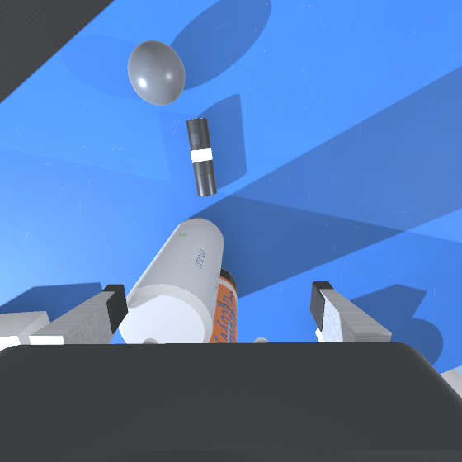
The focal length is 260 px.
On which side, left or right, of the fingers is the battery seen at [201, 156]?
a) right
b) left
b)
From the fingertips, how would one move along the gripper's axes to arrive at the can seen at [177, 288]?
a) left: 0.8in, up: 0.1in and forward: 0.2in
b) right: 0.8in, up: 0.1in and forward: 0.2in
a)
how far from the ball seen at [156, 73] are the gripper tips right now
a) 10.3in
b) 6.3in
b)
Side offset from my fingertips to point [339, 219]?
a) right: 4.4in
b) left: 4.4in
a)
Horizontally speaking, is the block seen at [21, 327] right of the tool tip?
a) No
b) Yes
a)
What's the approach-axis offset to the block seen at [21, 327] from the fingertips?
a) 0.6in
b) 4.4in
c) 1.1in
d) 2.2in
b)
